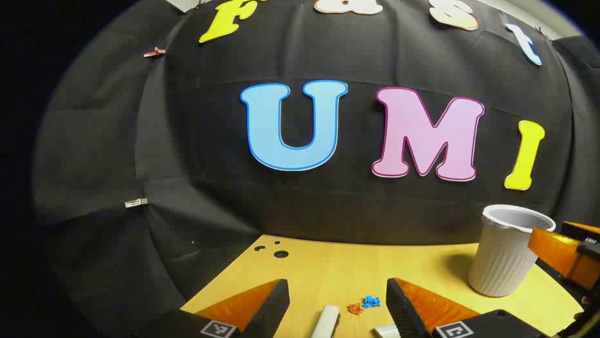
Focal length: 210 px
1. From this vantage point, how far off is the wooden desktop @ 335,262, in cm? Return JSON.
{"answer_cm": 59.9}
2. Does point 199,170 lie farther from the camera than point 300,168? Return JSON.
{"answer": true}
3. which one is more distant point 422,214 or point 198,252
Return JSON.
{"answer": "point 198,252"}
